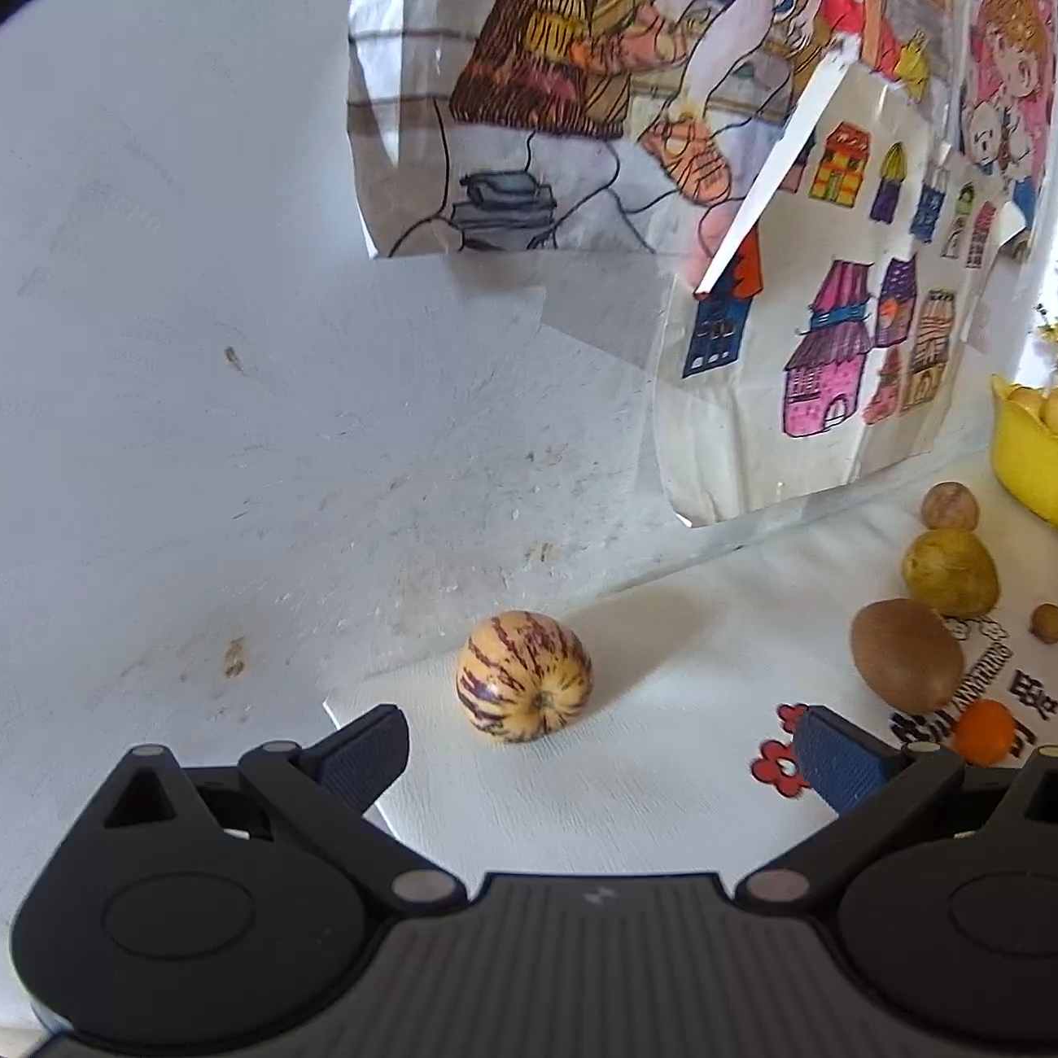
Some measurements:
To fit around the striped melon, the fingers should spread 5.0 centimetres.
From the viewpoint of this photo, the striped melon is 21.4 centimetres away.
The distance separating the brown kiwi at (909, 659) and the striped melon at (524, 670) is roughly 17.6 centimetres.
